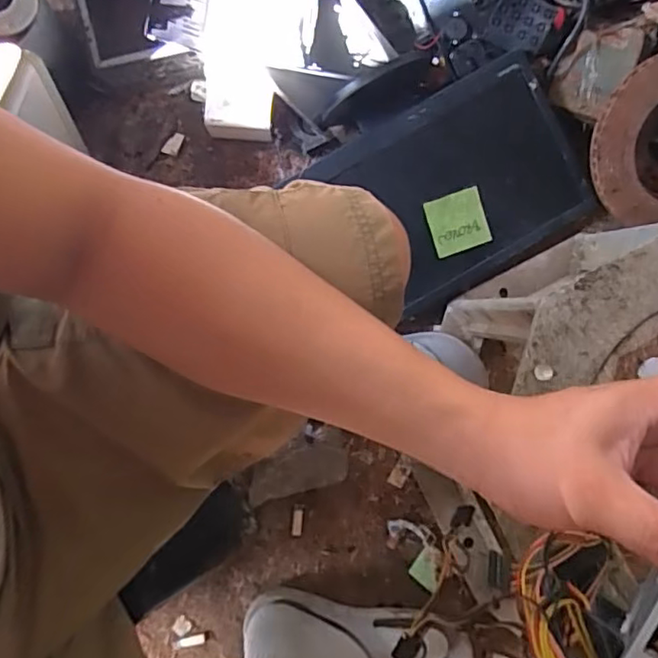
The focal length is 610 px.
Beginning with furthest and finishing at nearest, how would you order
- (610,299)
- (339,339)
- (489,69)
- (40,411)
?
(489,69), (610,299), (40,411), (339,339)

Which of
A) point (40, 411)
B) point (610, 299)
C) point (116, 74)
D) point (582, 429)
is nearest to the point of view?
point (582, 429)

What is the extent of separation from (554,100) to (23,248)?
724 millimetres

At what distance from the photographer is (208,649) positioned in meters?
0.816

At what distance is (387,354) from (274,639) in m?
0.544

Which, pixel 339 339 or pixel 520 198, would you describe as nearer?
pixel 339 339

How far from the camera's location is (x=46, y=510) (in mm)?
396

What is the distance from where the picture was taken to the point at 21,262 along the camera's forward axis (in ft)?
0.934

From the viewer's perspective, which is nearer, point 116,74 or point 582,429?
point 582,429

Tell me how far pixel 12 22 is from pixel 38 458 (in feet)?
1.964

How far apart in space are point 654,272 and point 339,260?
0.283 meters

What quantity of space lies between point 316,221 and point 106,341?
14.2 cm

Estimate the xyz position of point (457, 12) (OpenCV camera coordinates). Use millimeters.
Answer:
(172, -424, 759)

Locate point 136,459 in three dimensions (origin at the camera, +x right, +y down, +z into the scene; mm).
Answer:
(-116, 78, 393)

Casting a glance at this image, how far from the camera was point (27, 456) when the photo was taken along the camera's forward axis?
0.386 m

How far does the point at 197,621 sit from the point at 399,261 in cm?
64.4

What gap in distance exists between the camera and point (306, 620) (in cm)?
75.4

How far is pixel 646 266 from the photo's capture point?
0.472 meters

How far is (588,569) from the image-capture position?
453mm

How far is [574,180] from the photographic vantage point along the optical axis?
769mm

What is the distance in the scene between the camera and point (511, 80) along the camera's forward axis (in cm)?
74.4

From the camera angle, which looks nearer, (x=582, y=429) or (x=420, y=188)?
(x=582, y=429)

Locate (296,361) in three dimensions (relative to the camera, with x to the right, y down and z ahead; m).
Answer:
(-0.015, 0.014, 0.299)
